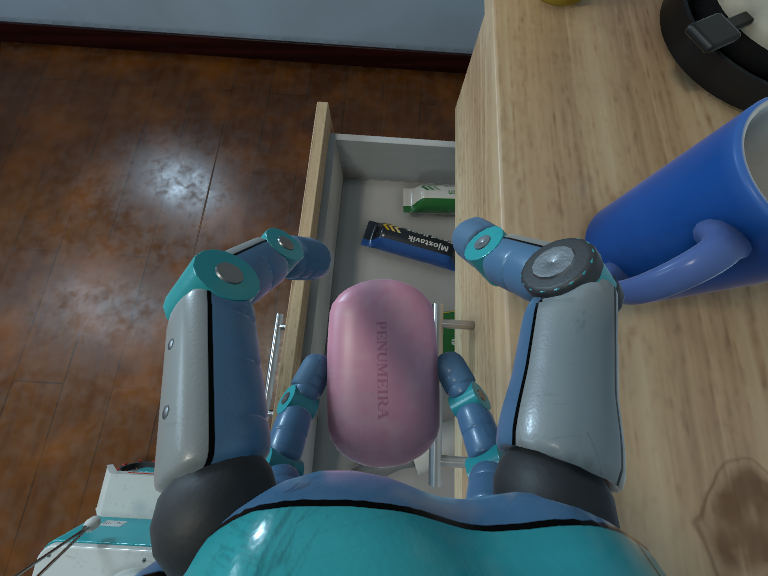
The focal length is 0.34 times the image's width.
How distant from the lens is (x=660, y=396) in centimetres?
18.6

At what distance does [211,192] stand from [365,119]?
2.231ft

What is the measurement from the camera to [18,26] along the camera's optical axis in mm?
1178

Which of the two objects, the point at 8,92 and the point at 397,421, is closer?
the point at 397,421

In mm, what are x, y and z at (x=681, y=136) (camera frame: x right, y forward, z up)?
(244, 234, 124)

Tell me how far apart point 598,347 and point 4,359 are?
1.573 metres

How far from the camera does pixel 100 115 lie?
1167mm

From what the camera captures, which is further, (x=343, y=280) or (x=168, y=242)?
(x=168, y=242)

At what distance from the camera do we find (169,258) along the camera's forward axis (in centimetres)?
103.1

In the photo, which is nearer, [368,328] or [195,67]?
[368,328]

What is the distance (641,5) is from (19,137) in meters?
1.925

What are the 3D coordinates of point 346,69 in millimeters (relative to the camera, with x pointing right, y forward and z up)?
(-164, 1251, 955)

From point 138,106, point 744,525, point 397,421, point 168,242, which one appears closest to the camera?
point 397,421

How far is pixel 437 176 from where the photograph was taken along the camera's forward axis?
21.87 inches

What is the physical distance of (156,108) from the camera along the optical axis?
1.181 meters

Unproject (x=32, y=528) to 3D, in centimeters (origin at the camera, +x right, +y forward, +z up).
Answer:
(-101.9, 83.0, -69.7)

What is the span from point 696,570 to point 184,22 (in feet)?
6.022

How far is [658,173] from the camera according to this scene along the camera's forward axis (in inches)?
6.28

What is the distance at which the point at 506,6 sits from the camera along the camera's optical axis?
26.5 centimetres

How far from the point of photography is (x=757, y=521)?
6.67 inches

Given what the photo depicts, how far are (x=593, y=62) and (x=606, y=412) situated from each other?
336 mm

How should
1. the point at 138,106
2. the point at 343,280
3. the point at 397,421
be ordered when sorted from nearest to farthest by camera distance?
the point at 397,421
the point at 343,280
the point at 138,106

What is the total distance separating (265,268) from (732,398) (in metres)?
0.291
